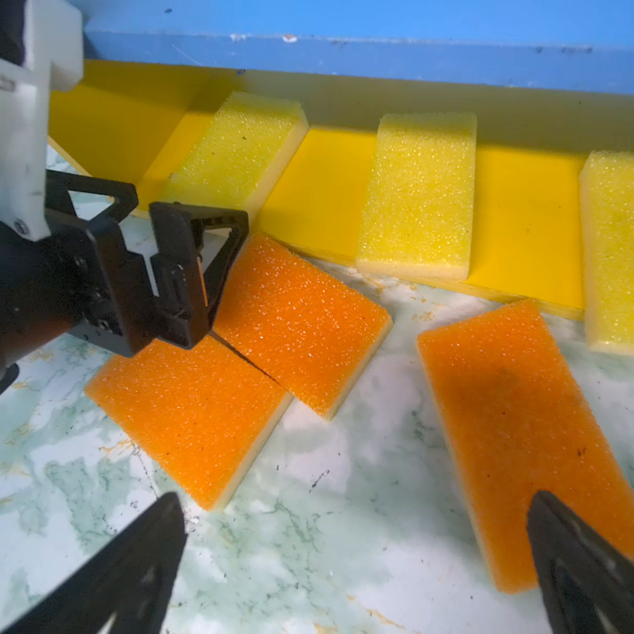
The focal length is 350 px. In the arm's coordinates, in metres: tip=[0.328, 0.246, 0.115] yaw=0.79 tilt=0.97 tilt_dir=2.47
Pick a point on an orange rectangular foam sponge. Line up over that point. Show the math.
Orange rectangular foam sponge: pixel (525, 439)
Spot straight below the gripper: (374, 515)
Error right in the image ≈ 0.077 m
Error up in the image ≈ 0.031 m
Image right, in the arm's axes = (cos(yaw), sin(yaw)) = (cos(0.79), sin(0.79)) = (0.704, 0.710)
Image up, in the arm's axes = (-sin(yaw), cos(yaw)) = (-0.710, 0.704)
Move = error right · image right + error up · image up = 0.077 · (0.704, 0.710) + 0.031 · (-0.710, 0.704) = (0.032, 0.076) m
New position = tip + move = (0.328, 0.246) + (0.032, 0.076) = (0.360, 0.322) m
Length of the move = √(0.032² + 0.076²) = 0.082 m
Lined up already (within 0.02 m)? 0.082 ≥ 0.02, so no
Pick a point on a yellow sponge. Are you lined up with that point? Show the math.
Yellow sponge: pixel (229, 173)
Spot straight below the gripper: (374, 515)
Error right in the image ≈ -0.097 m
Error up in the image ≈ 0.208 m
Image right, in the arm's axes = (cos(yaw), sin(yaw)) = (cos(0.79), sin(0.79)) = (0.704, 0.710)
Image up, in the arm's axes = (-sin(yaw), cos(yaw)) = (-0.710, 0.704)
Move = error right · image right + error up · image up = -0.097 · (0.704, 0.710) + 0.208 · (-0.710, 0.704) = (-0.216, 0.078) m
New position = tip + move = (0.328, 0.246) + (-0.216, 0.078) = (0.112, 0.324) m
Length of the move = √((-0.216)² + 0.078²) = 0.230 m
Lined up (within 0.02 m)? 0.230 ≥ 0.02, so no
